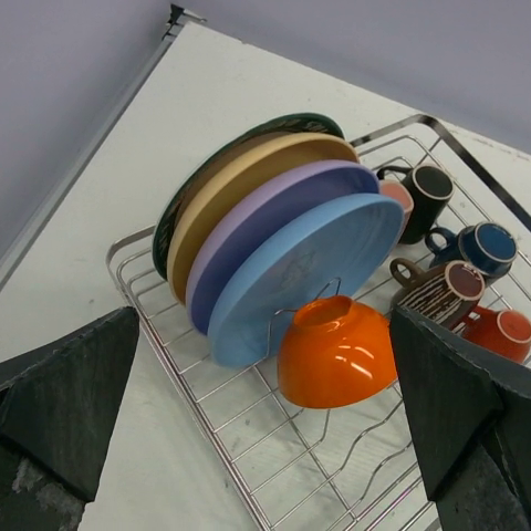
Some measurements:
From the wrist camera's view, which side of the black mug @ (429, 185) faces away from the gripper: left or right?
Options: left | right

right

From the camera's view, to sweep the black mug @ (429, 185) away from the gripper, do you sweep to the right?
Options: no | yes

yes

